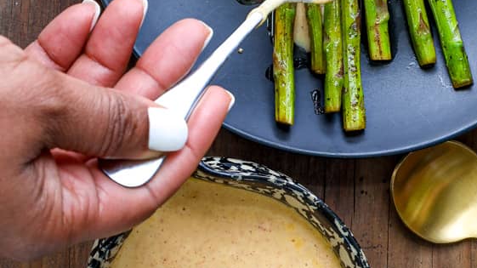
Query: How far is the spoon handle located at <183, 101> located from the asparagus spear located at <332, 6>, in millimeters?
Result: 105 mm
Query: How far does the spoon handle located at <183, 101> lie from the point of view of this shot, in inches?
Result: 20.3 in
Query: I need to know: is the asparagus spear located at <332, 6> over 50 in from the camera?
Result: no
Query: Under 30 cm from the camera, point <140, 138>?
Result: no
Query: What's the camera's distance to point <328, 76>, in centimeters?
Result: 58.6 cm
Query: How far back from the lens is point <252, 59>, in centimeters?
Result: 59.5 cm
